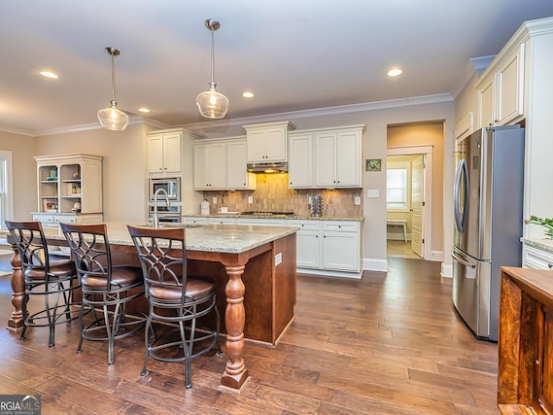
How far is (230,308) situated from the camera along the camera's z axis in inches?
66.8

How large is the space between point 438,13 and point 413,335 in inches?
104

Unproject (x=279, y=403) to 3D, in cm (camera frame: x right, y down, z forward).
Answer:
(2, 111, 154)

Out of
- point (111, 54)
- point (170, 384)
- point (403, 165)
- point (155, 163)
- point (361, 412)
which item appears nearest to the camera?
point (361, 412)

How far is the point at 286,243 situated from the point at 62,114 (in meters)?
5.03

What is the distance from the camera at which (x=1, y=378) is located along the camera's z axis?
6.02ft

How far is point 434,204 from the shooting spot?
4.93 meters

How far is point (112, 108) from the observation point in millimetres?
2816

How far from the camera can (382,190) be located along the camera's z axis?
423 cm

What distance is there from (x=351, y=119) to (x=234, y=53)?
7.47ft

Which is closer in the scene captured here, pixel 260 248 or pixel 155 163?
pixel 260 248

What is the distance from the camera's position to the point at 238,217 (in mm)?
4469

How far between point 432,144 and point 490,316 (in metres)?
3.56

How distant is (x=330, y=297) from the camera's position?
10.3 feet

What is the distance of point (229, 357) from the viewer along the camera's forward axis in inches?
67.2

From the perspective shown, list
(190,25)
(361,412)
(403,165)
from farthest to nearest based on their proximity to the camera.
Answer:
(403,165) > (190,25) > (361,412)

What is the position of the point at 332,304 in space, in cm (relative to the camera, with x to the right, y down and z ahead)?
(62, 106, 294)

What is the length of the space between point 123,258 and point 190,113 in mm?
3073

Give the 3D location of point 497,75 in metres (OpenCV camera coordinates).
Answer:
(2.00, -1.19, 2.35)

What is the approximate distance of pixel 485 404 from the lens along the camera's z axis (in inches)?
57.2

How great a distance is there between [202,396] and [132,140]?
193 inches

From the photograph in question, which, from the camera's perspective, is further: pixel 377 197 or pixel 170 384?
pixel 377 197

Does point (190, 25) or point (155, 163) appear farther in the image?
point (155, 163)
